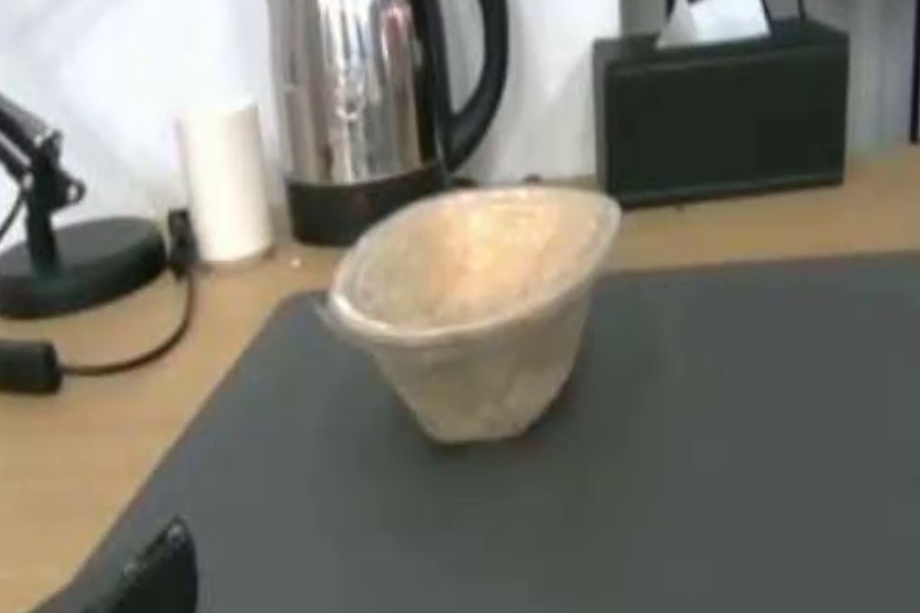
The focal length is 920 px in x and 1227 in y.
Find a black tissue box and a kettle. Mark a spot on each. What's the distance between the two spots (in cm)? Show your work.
Black tissue box: at (737, 119), depth ≈ 75.8 cm
Kettle: at (373, 132), depth ≈ 75.6 cm
Gap across the image ≈ 30.0 cm
Depth gap = 75.8 - 75.6 = 0.2 cm
Distance = √(gap across the image² + depth gap²) = √(30.0² + 0.2²) = 30.0 cm
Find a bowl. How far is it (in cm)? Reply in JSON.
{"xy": [486, 362], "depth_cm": 41.4}
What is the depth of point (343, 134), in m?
0.754
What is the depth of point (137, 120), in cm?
93.2
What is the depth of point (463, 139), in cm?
81.4
